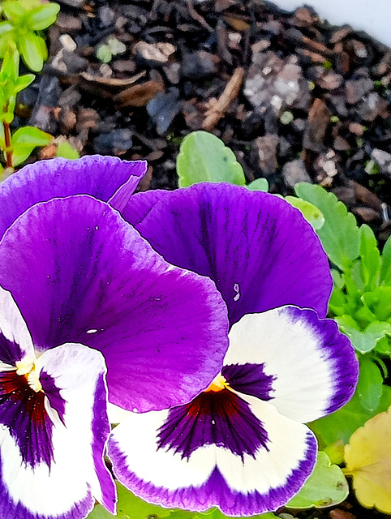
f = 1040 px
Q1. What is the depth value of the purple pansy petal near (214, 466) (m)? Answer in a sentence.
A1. In this image, the depth of the purple pansy petal near (214, 466) is roughly 0.207 m.

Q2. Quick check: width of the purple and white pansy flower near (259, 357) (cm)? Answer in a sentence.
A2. The span of the purple and white pansy flower near (259, 357) from edge to edge is 6.3 cm.

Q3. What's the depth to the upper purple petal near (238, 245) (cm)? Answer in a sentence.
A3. The upper purple petal near (238, 245) is at a depth of 19.9 cm.

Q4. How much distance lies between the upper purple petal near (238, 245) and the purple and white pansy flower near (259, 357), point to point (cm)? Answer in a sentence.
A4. The purple and white pansy flower near (259, 357) lies at a distance from the upper purple petal near (238, 245) of about 2.4 cm.

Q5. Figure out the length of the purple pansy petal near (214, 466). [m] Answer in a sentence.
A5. At its longest, the purple pansy petal near (214, 466) measures roughly 0.039 m.

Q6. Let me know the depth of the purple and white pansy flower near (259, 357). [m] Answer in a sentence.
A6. The camera is separated from the purple and white pansy flower near (259, 357) by 0.206 m.

